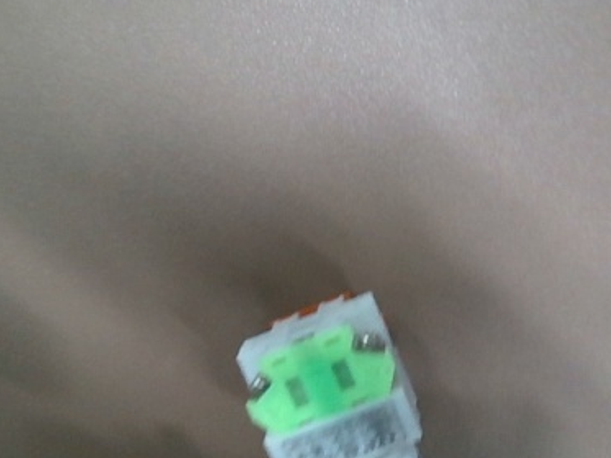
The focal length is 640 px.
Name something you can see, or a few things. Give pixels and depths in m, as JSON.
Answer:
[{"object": "green button", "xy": [326, 406], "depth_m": 0.153}]

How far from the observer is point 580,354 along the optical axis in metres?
0.172

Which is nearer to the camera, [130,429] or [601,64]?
[601,64]

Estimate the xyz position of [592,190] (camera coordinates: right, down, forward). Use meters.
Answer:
(0.076, -0.010, 0.163)

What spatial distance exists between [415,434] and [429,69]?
0.092 metres

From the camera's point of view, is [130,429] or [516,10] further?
[130,429]

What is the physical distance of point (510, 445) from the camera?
0.179 metres

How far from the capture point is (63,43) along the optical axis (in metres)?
0.166

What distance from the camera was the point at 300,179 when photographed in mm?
168

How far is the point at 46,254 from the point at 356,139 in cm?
8.9

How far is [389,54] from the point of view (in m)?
0.161

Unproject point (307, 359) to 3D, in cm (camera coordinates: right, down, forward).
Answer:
(0.1, 3.1, 15.3)

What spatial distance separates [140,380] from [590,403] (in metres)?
0.129

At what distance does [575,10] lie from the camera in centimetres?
15.5

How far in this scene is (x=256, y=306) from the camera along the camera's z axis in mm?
176

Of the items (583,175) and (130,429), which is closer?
(583,175)

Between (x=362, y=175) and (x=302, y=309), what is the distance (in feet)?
0.132

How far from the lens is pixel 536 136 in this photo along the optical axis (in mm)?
161
